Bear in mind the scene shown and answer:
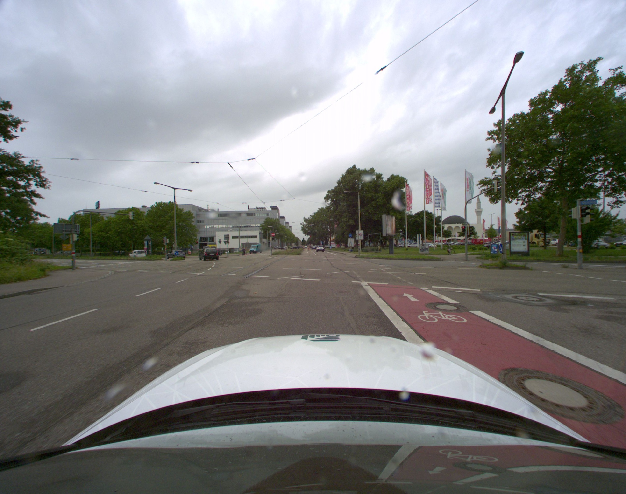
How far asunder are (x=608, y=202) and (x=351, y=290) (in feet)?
83.5

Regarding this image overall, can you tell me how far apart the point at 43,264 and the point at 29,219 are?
20367 mm

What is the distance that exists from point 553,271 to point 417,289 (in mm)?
8494

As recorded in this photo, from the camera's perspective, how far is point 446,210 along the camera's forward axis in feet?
132

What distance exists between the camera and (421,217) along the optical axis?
170 ft

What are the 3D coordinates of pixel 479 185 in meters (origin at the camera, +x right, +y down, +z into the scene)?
(15.54, -5.75, 22.50)

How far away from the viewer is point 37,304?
23.3ft

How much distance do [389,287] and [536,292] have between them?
13.9 ft

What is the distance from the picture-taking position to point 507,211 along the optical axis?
43.8ft

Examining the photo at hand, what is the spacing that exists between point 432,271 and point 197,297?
11.2 m

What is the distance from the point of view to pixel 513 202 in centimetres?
2364

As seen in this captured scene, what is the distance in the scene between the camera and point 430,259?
21.9m

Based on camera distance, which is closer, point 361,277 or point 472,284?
point 472,284

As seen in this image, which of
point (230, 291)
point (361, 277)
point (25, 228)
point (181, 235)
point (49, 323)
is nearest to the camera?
point (49, 323)

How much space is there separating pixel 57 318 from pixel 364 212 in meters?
55.5

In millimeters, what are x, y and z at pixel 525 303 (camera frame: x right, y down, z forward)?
(5170, 1424, 5806)

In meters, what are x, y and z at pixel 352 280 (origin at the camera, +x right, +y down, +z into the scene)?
(1.53, 1.48, 10.05)

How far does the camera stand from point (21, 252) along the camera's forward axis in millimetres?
14440

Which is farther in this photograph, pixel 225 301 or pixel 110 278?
pixel 110 278

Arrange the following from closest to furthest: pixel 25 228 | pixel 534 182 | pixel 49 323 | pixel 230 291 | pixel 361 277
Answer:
pixel 49 323, pixel 230 291, pixel 361 277, pixel 534 182, pixel 25 228

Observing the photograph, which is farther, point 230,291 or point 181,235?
point 181,235

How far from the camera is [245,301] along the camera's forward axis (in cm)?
662

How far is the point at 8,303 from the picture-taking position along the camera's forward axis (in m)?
7.32
